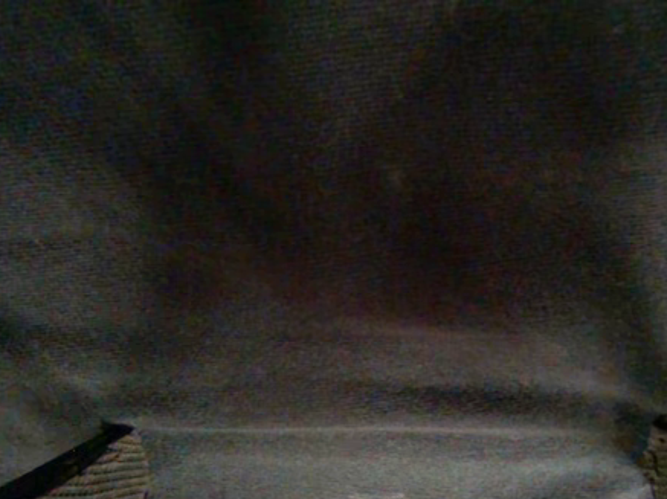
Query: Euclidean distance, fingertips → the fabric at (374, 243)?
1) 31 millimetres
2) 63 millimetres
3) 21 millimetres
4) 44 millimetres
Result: 4)
